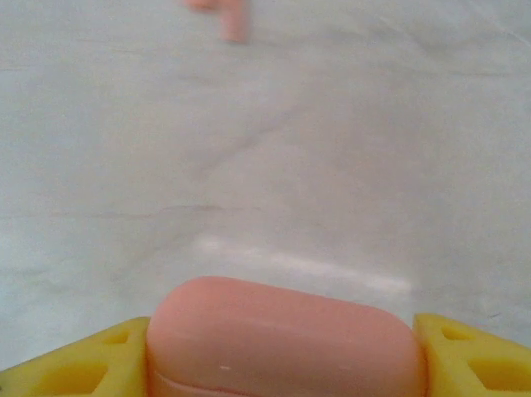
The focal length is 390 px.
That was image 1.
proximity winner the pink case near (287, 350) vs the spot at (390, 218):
the pink case near (287, 350)
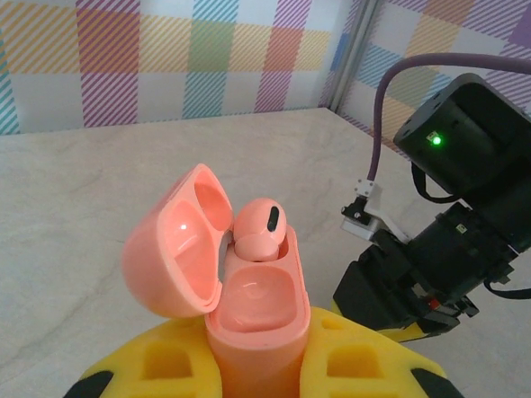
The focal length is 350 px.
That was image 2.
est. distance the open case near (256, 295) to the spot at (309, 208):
43.5 centimeters
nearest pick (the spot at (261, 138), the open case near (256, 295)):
the open case near (256, 295)
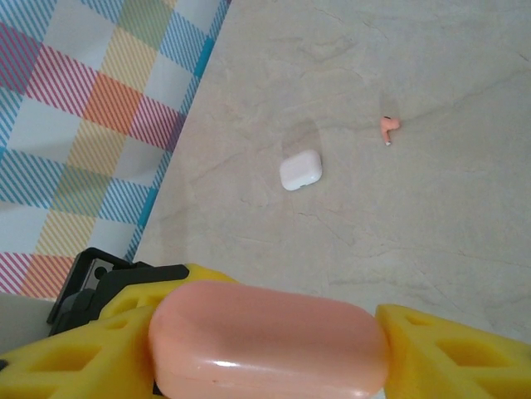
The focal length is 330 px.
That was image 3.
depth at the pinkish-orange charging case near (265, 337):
7.0 centimeters
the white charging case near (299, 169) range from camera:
41.8 centimeters
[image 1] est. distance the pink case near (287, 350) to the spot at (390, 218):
11.6 centimeters
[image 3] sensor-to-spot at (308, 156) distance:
41.6 centimeters
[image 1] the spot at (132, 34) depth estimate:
17.8 centimeters
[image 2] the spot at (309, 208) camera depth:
50.8 centimeters
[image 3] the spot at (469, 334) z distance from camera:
7.0 centimeters
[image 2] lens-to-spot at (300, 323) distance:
6.9 centimeters
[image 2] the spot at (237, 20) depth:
62.0 centimeters
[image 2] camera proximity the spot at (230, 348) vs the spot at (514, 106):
the spot at (230, 348)
